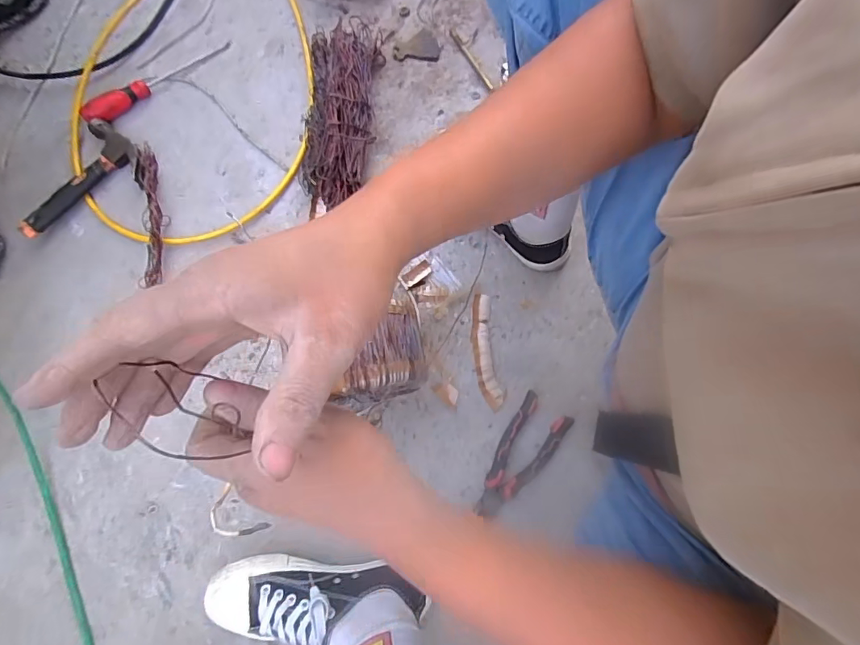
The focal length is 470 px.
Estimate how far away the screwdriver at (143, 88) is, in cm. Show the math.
Edge pixels: (81, 115), (229, 47)
Physical span across the line of sight ≈ 25.6 cm
Span in pixels = √((229 - 81)² + (115 - 47)²) = 163 px
Depth = focal length · physical span / span in pixels = 470 · 25.6 / 163 = 73.8 cm
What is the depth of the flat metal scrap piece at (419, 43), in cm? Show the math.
Edge pixels: (392, 48), (440, 48)
Physical span across the line of sight ≈ 8.0 cm
Span in pixels = 440 - 392 = 48 px
Depth = focal length · physical span / span in pixels = 470 · 8.0 / 48 = 78.3 cm
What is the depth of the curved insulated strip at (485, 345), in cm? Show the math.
Edge pixels: (475, 294), (495, 411)
Physical span across the line of sight ≈ 16.4 cm
Span in pixels = √((495 - 475)² + (411 - 294)²) = 119 px
Depth = focal length · physical span / span in pixels = 470 · 16.4 / 119 = 64.8 cm
